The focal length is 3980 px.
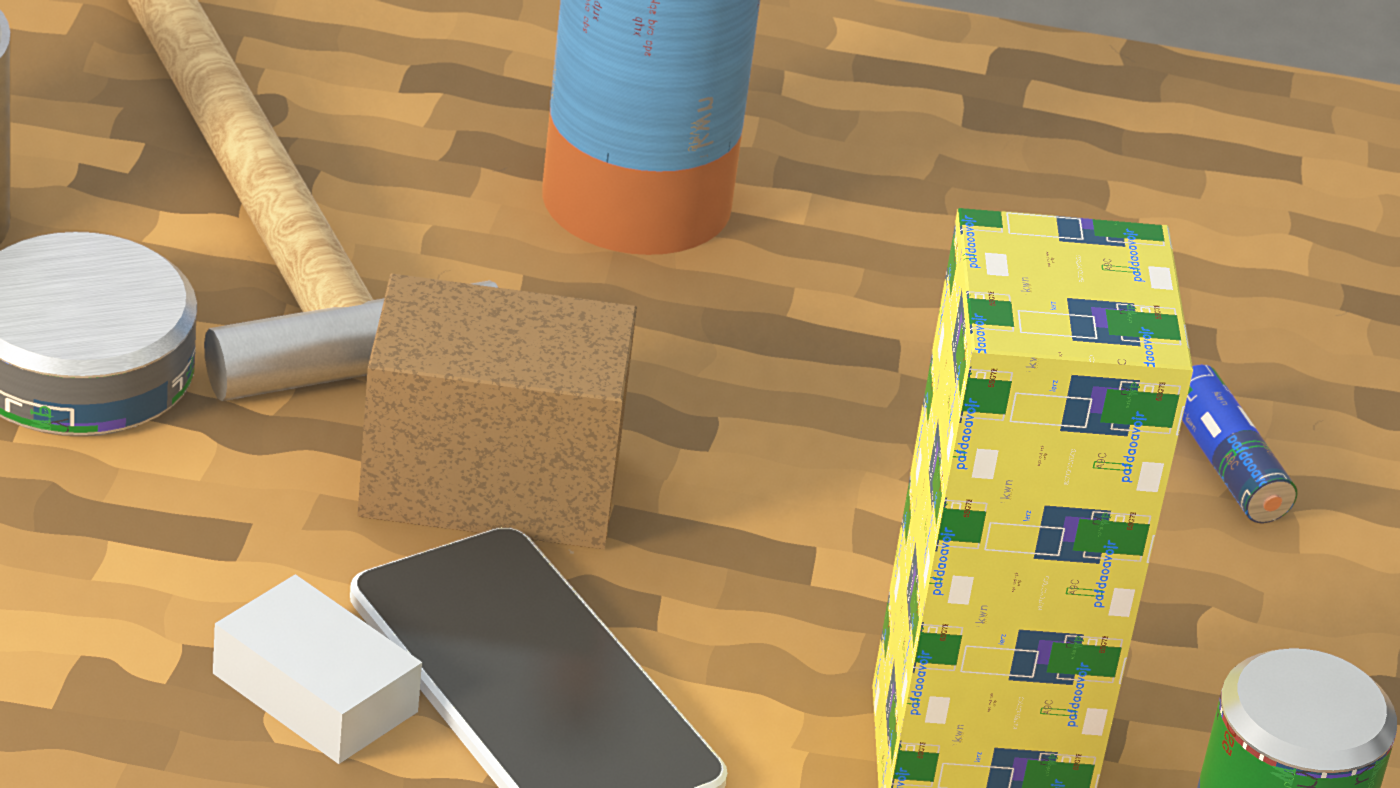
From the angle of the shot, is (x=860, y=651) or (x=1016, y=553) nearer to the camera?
(x=1016, y=553)

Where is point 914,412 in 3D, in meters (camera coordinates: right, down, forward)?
(0.081, 0.007, 1.497)

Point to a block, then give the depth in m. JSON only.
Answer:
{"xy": [317, 668], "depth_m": 1.317}

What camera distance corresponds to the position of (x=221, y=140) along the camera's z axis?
1.556m

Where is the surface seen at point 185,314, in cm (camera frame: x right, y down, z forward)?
(-18.6, -2.9, 144.1)

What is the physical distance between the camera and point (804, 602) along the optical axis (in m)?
1.404

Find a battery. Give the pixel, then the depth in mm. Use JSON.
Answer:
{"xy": [1236, 448], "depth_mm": 1469}

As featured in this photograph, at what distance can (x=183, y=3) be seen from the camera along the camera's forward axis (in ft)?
5.307

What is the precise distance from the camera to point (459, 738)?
1.331m

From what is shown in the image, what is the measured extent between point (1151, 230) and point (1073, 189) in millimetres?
378

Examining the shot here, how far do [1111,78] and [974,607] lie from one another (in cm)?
49.4

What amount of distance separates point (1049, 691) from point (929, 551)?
0.065 metres

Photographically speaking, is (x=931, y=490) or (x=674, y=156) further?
(x=674, y=156)

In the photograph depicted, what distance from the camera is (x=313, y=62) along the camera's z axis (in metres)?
1.640

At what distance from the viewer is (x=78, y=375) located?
1.412m

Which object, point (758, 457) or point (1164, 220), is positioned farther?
point (1164, 220)

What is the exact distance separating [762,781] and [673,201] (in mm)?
298

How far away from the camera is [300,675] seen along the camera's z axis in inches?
51.71

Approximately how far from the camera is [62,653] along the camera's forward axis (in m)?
1.343
